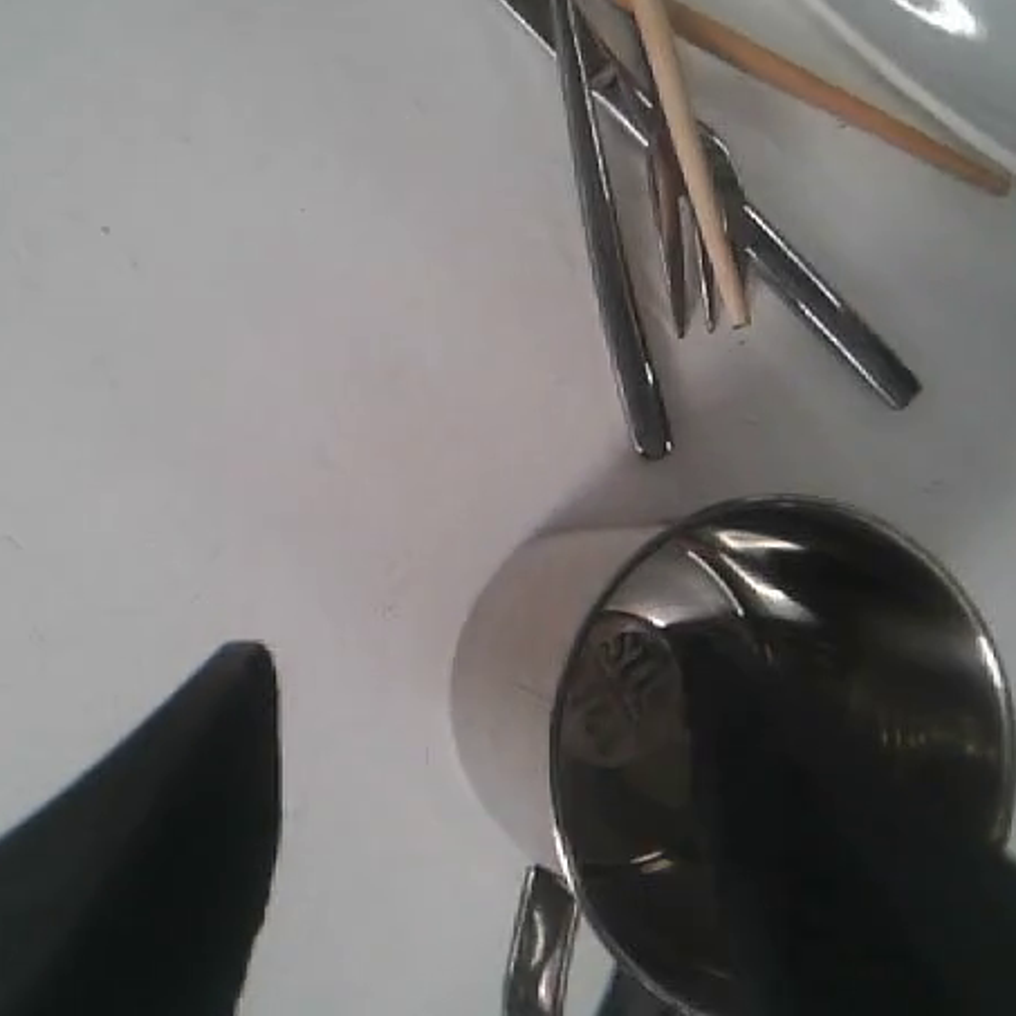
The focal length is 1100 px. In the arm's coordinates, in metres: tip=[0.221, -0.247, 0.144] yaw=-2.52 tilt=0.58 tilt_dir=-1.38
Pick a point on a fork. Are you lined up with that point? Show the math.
Fork: pixel (673, 261)
Spot straight below the gripper: (334, 665)
Error right in the picture ≈ 0.077 m
Error up in the picture ≈ 0.094 m
Picture right, in the arm's axes = (cos(yaw), sin(yaw)) = (cos(-2.52), sin(-2.52)) = (-0.813, -0.582)
Picture up, in the arm's axes = (-sin(yaw), cos(yaw)) = (0.582, -0.813)
Move = error right × picture right + error up × picture up = 0.077 × (-0.813, -0.582) + 0.094 × (0.582, -0.813) = (-0.008, -0.121) m
New position = tip + move = (0.221, -0.247) + (-0.008, -0.121) = (0.213, -0.368) m
Length of the move = √((-0.008)² + (-0.121)²) = 0.121 m
Lined up (within 0.02 m)? 0.121 ≥ 0.02, so no
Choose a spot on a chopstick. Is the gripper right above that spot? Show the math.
Chopstick: pixel (669, 97)
Spot straight below the gripper: (334, 665)
Error right in the picture ≈ 0.071 m
Error up in the picture ≈ 0.128 m
Picture right, in the arm's axes = (cos(yaw), sin(yaw)) = (cos(-2.52), sin(-2.52)) = (-0.813, -0.582)
Picture up, in the arm's axes = (-sin(yaw), cos(yaw)) = (0.582, -0.813)
Move = error right × picture right + error up × picture up = 0.071 × (-0.813, -0.582) + 0.128 × (0.582, -0.813) = (0.017, -0.145) m
New position = tip + move = (0.221, -0.247) + (0.017, -0.145) = (0.238, -0.392) m
Length of the move = √(0.017² + (-0.145)²) = 0.146 m
Lined up (within 0.02 m)? 0.146 ≥ 0.02, so no
